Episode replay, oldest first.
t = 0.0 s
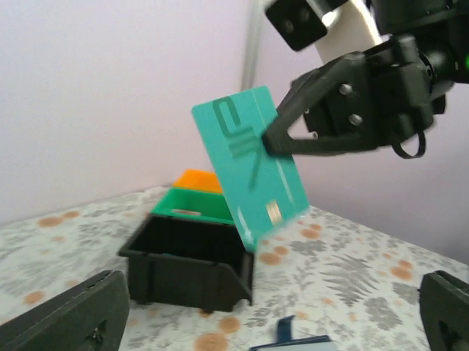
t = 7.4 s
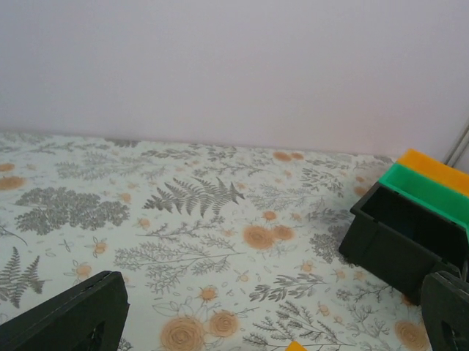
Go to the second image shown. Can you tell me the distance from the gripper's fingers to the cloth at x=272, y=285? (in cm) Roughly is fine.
30cm

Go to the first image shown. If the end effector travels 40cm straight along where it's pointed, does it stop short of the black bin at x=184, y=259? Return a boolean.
false

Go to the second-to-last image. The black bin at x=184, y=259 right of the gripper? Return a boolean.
false

